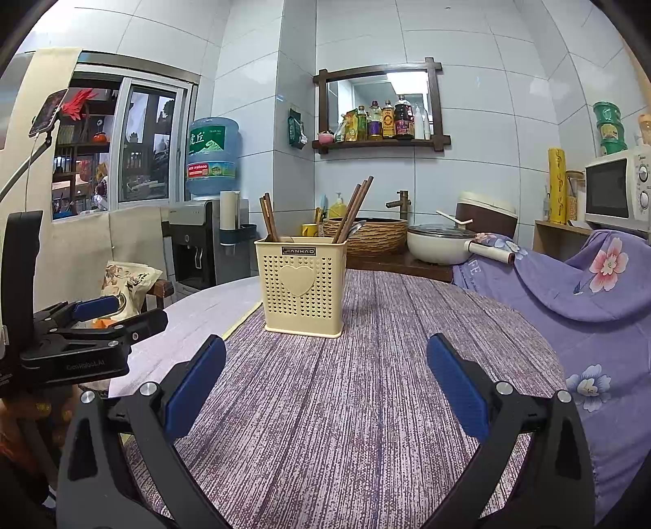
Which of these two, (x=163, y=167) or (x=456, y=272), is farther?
(x=163, y=167)

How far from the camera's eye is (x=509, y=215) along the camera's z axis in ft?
2.770

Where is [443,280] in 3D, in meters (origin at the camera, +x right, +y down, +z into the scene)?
(0.412, 0.061, 0.804)

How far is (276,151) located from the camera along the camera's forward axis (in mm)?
1097

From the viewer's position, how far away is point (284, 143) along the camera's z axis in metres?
1.134

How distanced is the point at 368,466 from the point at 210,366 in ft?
0.564

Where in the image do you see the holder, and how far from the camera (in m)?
(303, 283), 0.381 m

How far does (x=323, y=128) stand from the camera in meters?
1.329

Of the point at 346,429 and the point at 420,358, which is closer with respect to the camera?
the point at 346,429

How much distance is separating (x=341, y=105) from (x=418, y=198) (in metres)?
0.720

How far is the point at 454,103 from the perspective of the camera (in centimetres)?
99.9

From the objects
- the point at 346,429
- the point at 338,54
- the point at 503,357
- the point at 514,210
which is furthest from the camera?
the point at 338,54

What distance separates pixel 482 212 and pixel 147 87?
5.675ft

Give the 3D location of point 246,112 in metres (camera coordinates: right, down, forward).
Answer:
(-0.409, -0.782, 1.095)

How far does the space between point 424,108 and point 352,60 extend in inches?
22.24

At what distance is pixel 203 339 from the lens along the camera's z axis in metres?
0.374

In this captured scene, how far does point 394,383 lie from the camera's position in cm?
27.7

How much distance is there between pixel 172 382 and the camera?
6.9 cm
